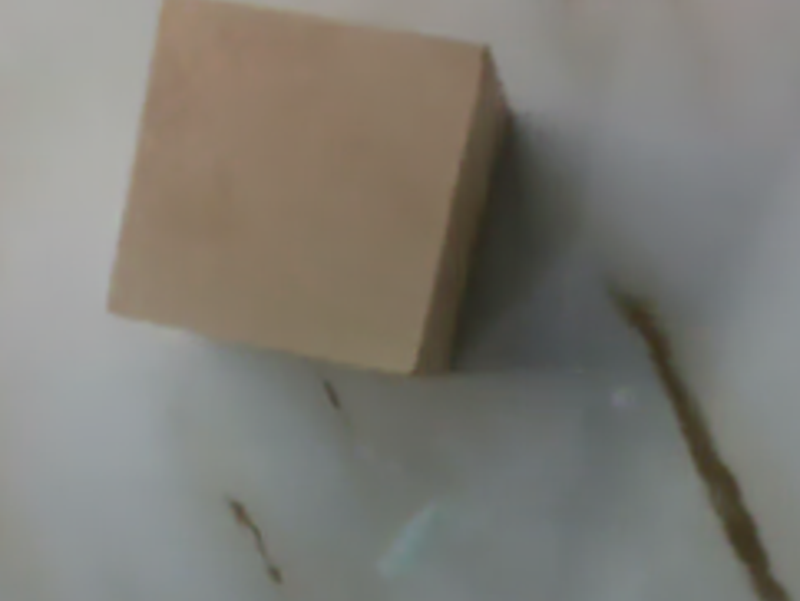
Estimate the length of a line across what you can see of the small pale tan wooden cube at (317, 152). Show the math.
Actual span ~ 5.7 cm
Opposite edges: (281, 348), (342, 24)
Span in pixels = sqrt((342 - 281)**2 + (348 - 24)**2) = 330 px
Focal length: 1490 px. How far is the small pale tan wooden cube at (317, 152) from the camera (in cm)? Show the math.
Distance from the camera = focal length * actual span / span in pixels = 1490 * 5.7 / 330 = 25.7 cm
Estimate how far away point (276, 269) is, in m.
0.265
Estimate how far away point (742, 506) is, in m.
0.317
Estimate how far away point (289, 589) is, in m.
0.332
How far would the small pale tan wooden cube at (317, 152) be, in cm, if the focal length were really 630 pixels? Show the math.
Distance from the camera = focal length * actual span / span in pixels = 630 * 5.7 / 330 = 10.9 cm
